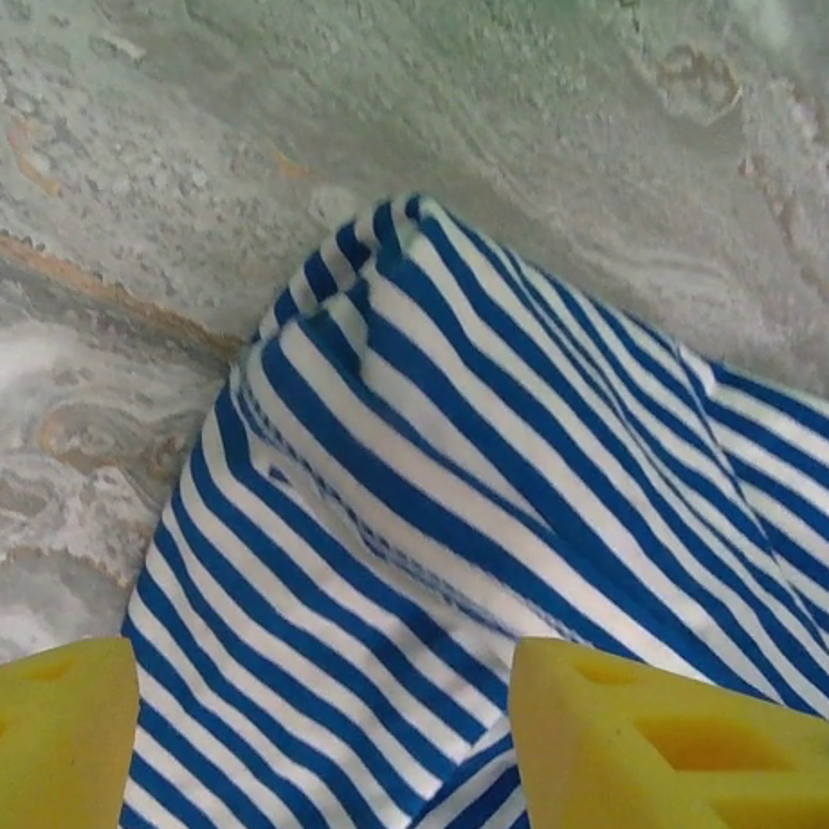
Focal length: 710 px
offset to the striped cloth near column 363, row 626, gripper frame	0.9 cm to the right, then 3.4 cm down, then 4.7 cm forward
